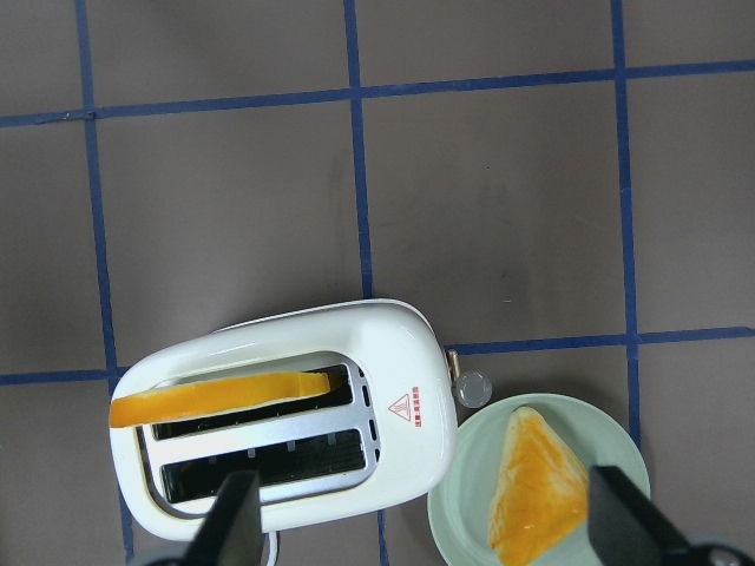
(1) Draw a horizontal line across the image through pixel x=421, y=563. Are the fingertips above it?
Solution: Yes.
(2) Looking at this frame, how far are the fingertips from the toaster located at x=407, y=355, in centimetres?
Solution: 18.4 centimetres in a straight line.
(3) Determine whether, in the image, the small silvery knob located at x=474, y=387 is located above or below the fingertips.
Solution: In the image, the small silvery knob located at x=474, y=387 is above the fingertips.
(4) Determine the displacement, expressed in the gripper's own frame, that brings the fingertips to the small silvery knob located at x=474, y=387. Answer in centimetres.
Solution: You'd move 4.9 centimetres right, 2.8 centimetres down and 19.6 centimetres forward.
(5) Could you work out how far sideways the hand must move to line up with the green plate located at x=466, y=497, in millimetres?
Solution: About 68 millimetres right.
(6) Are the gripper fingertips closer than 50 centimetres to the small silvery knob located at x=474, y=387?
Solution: Yes
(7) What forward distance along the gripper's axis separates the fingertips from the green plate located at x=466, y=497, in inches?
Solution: Around 13.4 inches forward.
